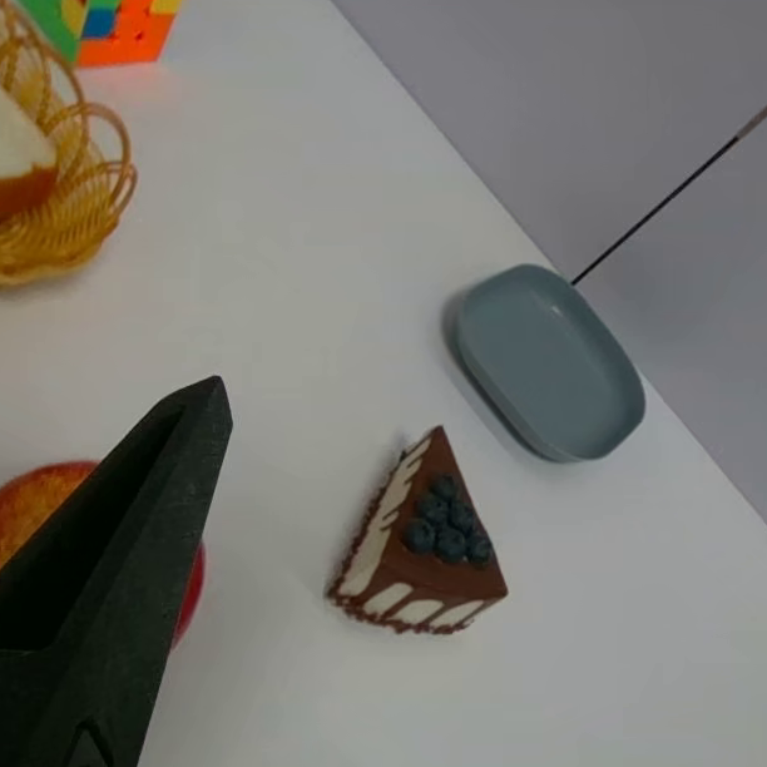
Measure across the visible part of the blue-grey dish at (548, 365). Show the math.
Actual size ≈ 13.5 cm
Edges: (483, 284), (614, 446)
Apparent size = sqrt((614 - 483)^2 + (446 - 284)^2) = 208 px
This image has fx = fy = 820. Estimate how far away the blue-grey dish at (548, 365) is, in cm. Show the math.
Distance from the camera = focal length * actual size / apparent size = 820 * 13.5 / 208 = 53.2 cm
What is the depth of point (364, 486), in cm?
41.1
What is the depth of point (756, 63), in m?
0.48
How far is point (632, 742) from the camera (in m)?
0.43
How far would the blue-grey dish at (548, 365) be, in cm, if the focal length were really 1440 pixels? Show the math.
Distance from the camera = focal length * actual size / apparent size = 1440 * 13.5 / 208 = 93.5 cm
